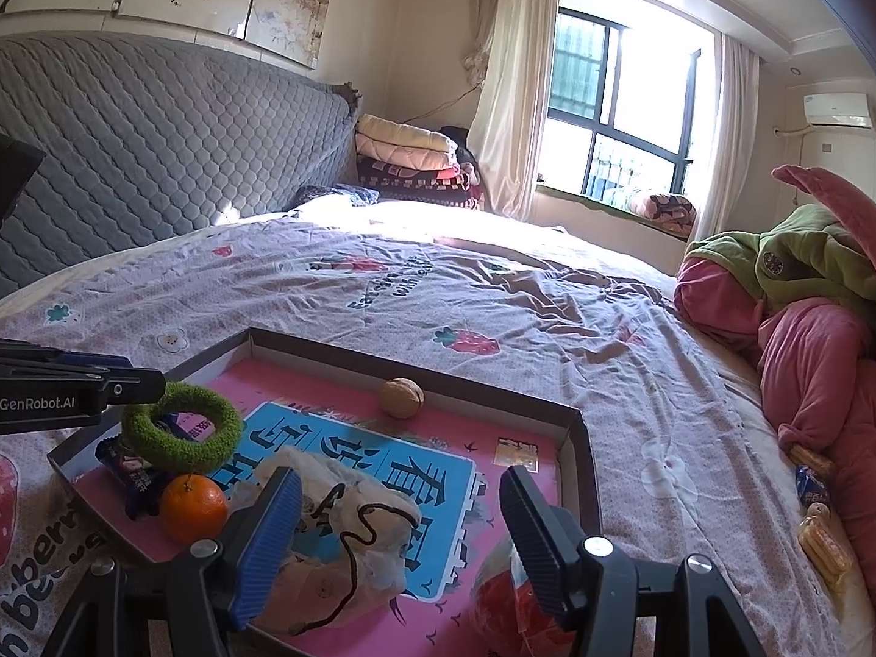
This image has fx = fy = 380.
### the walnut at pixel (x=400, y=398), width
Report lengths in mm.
Approximately 36 mm

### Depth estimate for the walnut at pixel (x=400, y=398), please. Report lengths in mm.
Approximately 277 mm

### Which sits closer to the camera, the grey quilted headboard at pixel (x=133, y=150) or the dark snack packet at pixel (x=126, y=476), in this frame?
The dark snack packet

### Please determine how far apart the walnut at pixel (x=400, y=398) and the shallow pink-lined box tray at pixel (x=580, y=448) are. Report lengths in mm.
Approximately 136 mm

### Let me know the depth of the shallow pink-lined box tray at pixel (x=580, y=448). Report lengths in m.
Approximately 0.24 m

